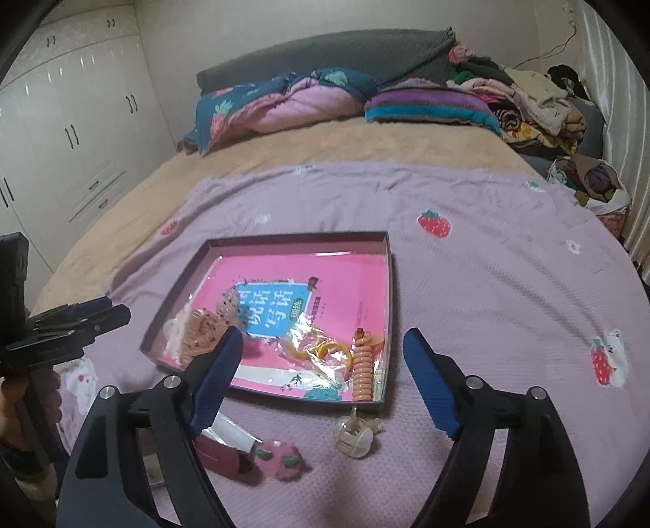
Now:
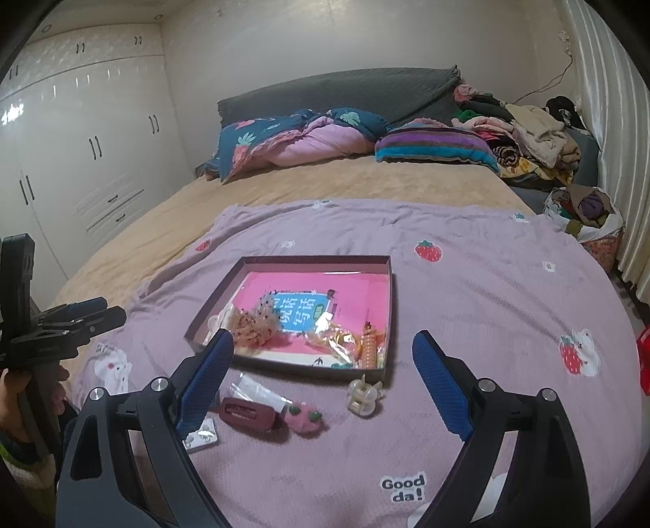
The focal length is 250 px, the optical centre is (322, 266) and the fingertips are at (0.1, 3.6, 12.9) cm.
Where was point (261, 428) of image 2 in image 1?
[225, 473]
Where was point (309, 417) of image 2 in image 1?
[284, 463]
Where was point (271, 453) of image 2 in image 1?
[242, 496]
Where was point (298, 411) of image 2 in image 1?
[269, 456]
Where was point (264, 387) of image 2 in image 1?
[228, 418]
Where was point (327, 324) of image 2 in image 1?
[306, 328]
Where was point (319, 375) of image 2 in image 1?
[297, 401]
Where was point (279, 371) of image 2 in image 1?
[247, 393]
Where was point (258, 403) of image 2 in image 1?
[220, 443]
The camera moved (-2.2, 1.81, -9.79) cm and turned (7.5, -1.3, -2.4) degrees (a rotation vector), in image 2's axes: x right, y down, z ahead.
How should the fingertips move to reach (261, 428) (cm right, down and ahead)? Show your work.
Match in image 1: (225, 473)
Lens distortion: too large to triangulate
Estimated depth ≈ 22.0 cm
Right of the camera ≈ -6.6 cm
Down from the camera ≈ 17.3 cm
From the fingertips = (right, down, depth) - fingertips = (-6.6, 17.3, 22.0) - (0.1, 3.6, 12.9) = (-6.7, 13.7, 9.1) cm
Between the fingers? no
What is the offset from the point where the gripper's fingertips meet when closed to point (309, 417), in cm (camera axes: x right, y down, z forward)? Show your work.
Match in image 1: (284, 463)
Lens distortion: too large to triangulate
Estimated depth ≈ 23.4 cm
Right of the camera ≈ -1.5 cm
Down from the camera ≈ 16.3 cm
From the fingertips = (right, down, depth) - fingertips = (-1.5, 16.3, 23.4) - (0.1, 3.6, 12.9) = (-1.6, 12.7, 10.5) cm
Between the fingers? no
